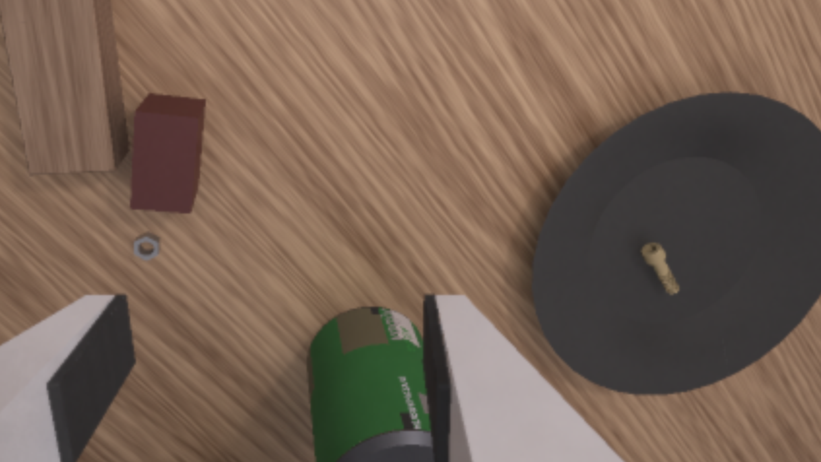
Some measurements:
lateral/vertical alignment correction for the can at x=373, y=422

2.2 cm right and 12.5 cm down.

lateral/vertical alignment correction for the block at x=65, y=76

11.8 cm left and 2.8 cm up.

Are the gripper fingertips closer than 70 cm to the bolt?

Yes.

